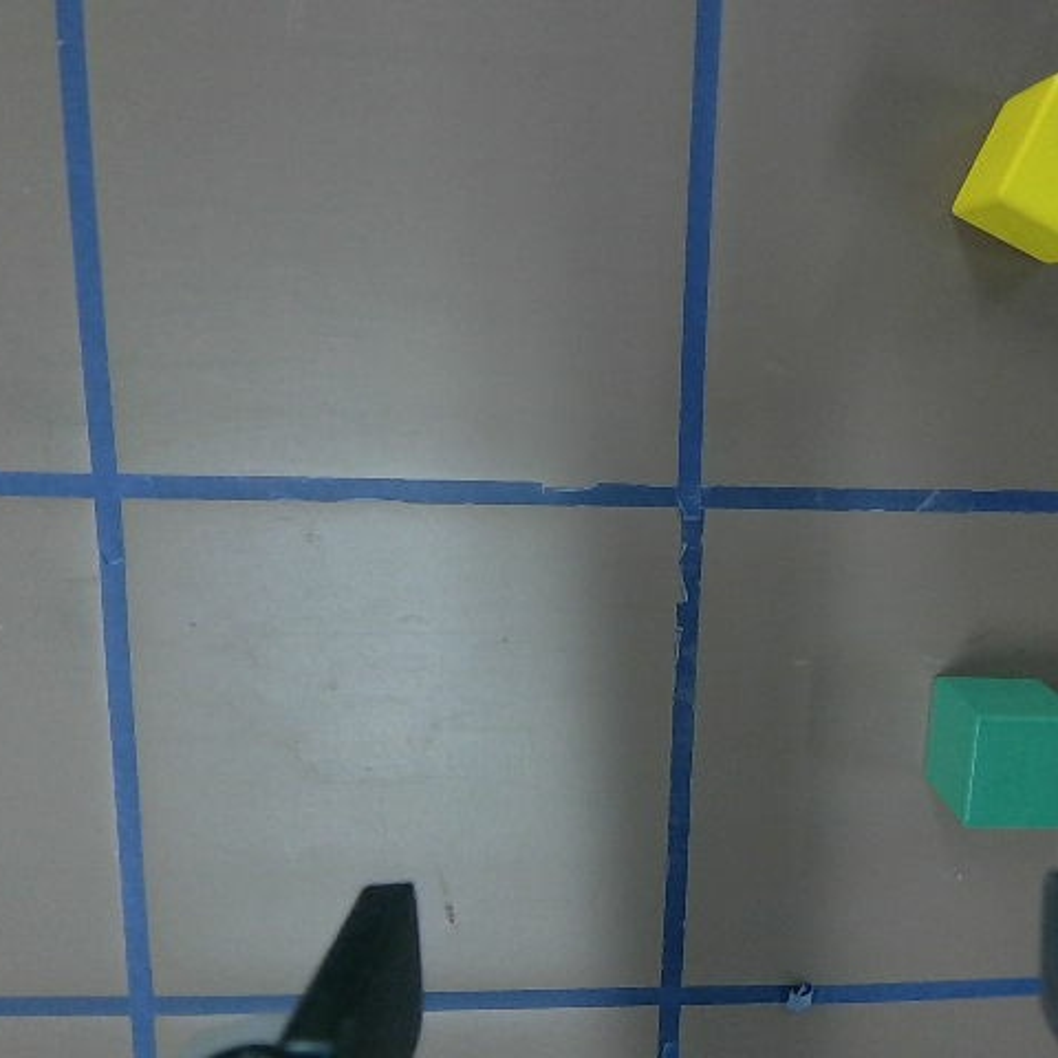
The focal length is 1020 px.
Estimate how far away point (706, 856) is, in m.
0.471
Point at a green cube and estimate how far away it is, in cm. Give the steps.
Pixel: (1006, 748)
Endpoints: (1005, 826), (1010, 679)
Size in pixels = sqrt((1010 - 1005)^2 + (826 - 679)^2) = 147 px
True size ≈ 6.5 cm
Depth = focal length * true size / size in pixels = 1020 * 6.5 / 147 = 45.1 cm
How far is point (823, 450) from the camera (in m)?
0.437
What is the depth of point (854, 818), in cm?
47.3
